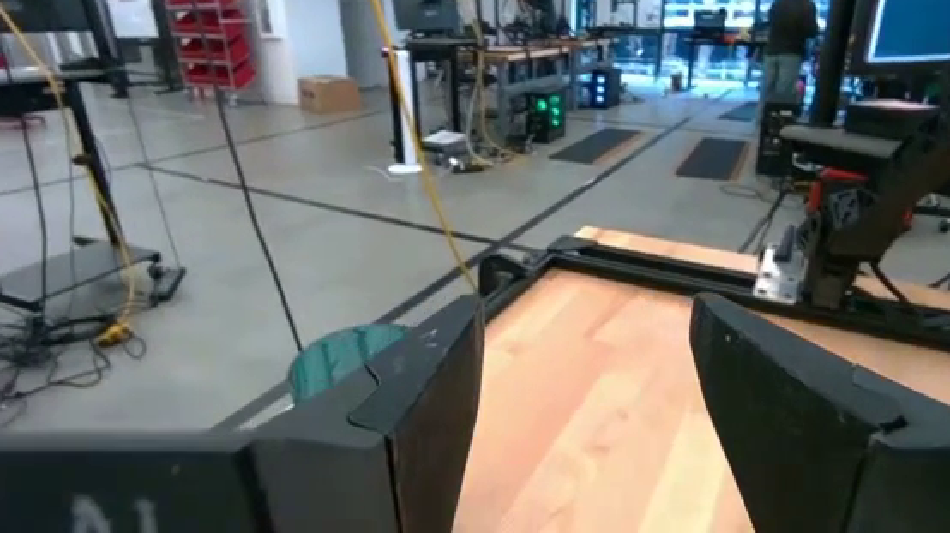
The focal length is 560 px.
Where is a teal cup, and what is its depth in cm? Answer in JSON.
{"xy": [338, 357], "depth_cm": 36.7}
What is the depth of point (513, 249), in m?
3.136
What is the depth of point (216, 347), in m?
2.187
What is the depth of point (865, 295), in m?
0.693
